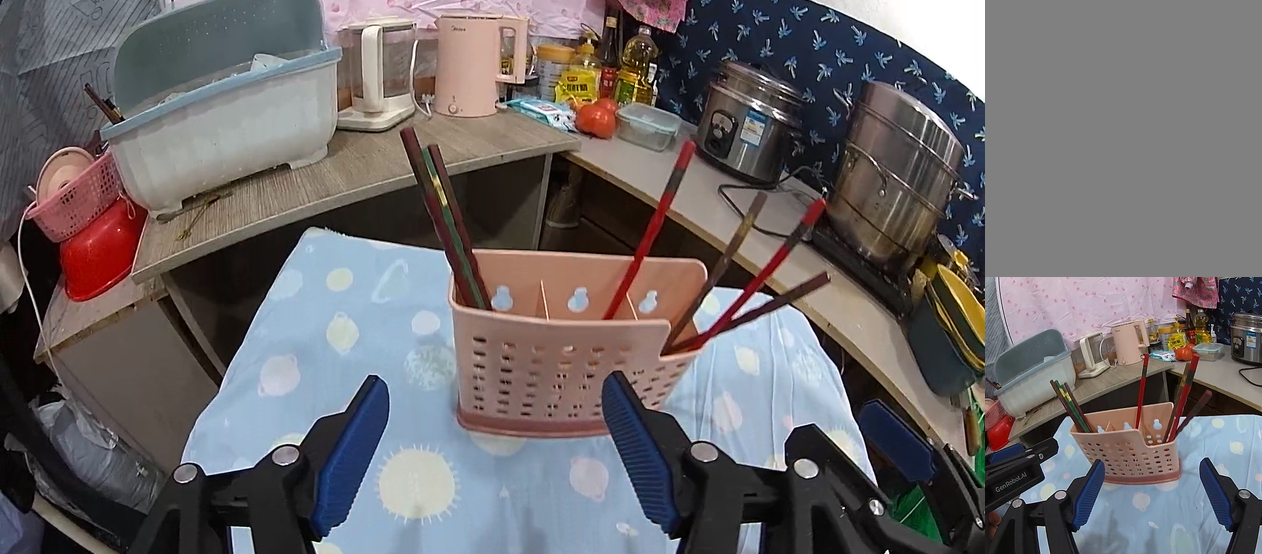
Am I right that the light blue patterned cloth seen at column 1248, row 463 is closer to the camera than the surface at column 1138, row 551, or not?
No.

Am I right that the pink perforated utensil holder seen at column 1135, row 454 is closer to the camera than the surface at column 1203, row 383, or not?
Yes.

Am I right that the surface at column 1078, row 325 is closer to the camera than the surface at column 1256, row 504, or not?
No.

